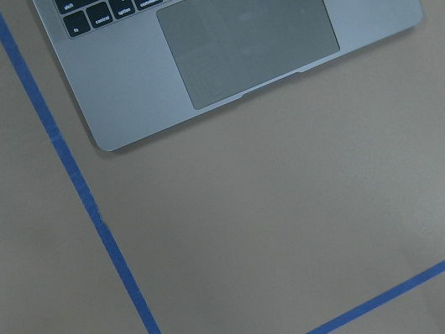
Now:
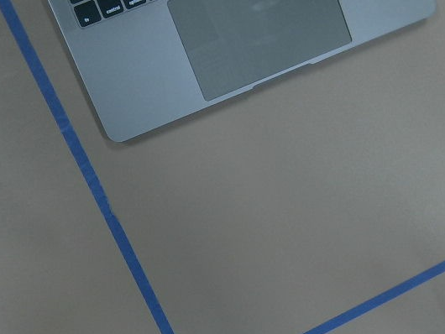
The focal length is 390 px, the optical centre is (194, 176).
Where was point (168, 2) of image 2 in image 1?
[157, 11]
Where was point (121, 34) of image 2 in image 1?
[110, 44]
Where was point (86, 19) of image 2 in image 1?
[76, 29]
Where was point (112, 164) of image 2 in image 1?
[102, 172]
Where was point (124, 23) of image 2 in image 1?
[113, 32]
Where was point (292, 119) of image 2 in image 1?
[281, 127]
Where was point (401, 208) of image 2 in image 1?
[391, 214]
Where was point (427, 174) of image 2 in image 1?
[416, 181]
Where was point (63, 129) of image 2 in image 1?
[53, 138]
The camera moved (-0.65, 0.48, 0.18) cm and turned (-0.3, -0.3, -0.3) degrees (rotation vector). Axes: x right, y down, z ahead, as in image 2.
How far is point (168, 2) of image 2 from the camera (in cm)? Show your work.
Same point in image 1: (157, 11)
Lens distortion: small
Without the rotation = (157, 11) rotated by (0.3, 0.3, 0.3) degrees = (160, 8)
Parallax in x = 160 − 168 = -8 px, too small to triangulate
Estimated depth ≈ 31.1 cm
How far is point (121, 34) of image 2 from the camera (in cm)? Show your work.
Same point in image 1: (110, 44)
Lens distortion: small
Without the rotation = (110, 44) rotated by (0.3, 0.3, 0.3) degrees = (113, 41)
Parallax in x = 113 − 121 = -8 px, too small to triangulate
Estimated depth ≈ 31.1 cm
